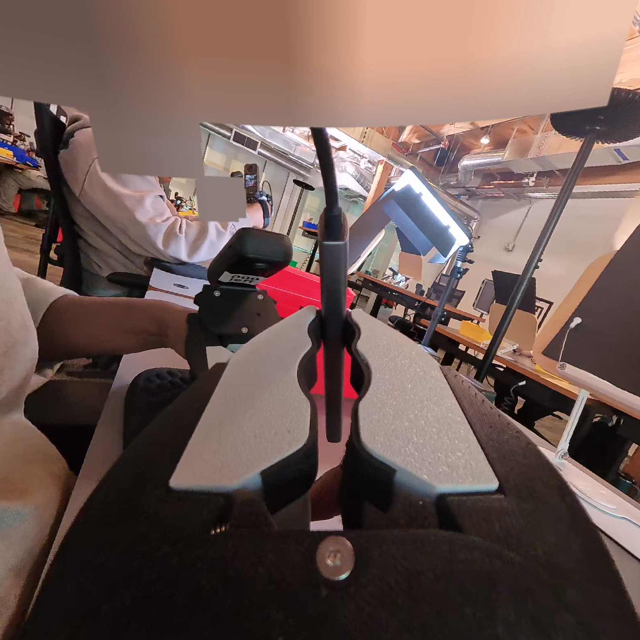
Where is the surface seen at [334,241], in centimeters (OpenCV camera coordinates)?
(0.5, -2.3, 9.9)

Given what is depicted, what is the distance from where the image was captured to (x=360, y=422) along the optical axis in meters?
0.076

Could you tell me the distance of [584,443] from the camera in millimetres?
1776

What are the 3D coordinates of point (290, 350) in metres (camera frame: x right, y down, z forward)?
(-0.009, 0.010, 0.101)

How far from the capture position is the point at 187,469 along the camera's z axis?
0.219 ft

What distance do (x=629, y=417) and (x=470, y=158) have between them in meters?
4.062

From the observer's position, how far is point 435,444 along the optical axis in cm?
7.0

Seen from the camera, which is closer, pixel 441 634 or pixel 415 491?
pixel 441 634

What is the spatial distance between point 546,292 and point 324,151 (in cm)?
555.0

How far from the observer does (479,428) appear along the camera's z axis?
0.241 ft

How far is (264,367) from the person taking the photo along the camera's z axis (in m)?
0.094

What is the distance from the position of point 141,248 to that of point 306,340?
0.964 meters

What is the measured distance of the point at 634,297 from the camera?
47.2cm

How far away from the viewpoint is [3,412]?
0.243 meters

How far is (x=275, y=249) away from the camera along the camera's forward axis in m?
0.250

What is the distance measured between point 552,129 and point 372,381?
4702mm

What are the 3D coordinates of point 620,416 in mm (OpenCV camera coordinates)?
(1377, 443, 1423)

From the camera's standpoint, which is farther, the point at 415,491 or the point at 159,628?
the point at 415,491
